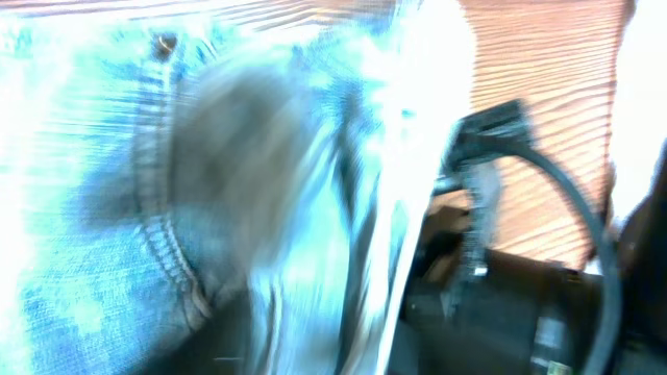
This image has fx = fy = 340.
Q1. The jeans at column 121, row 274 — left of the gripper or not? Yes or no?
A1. Yes.

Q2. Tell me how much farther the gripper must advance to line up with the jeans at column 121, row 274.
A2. 0.073 m.

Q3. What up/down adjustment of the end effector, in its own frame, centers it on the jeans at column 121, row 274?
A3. Down by 0.050 m.

